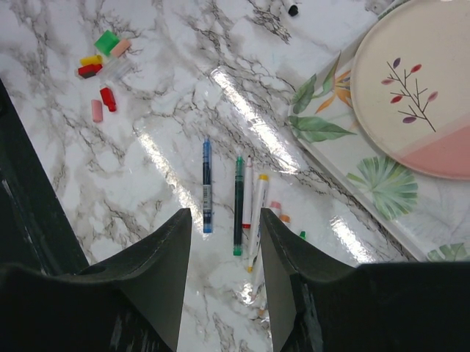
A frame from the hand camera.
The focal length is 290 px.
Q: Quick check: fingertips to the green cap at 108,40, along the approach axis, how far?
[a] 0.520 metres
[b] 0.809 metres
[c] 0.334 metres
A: [c] 0.334 metres
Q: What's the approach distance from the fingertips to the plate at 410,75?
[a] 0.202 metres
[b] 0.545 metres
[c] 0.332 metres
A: [a] 0.202 metres
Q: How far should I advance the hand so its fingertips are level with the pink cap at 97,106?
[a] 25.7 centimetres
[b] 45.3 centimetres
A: [a] 25.7 centimetres
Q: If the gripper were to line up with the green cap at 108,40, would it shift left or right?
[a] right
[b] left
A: [b] left
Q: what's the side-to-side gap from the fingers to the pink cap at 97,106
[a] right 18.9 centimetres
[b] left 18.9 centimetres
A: [b] left 18.9 centimetres
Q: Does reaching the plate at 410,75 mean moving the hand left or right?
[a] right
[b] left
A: [a] right
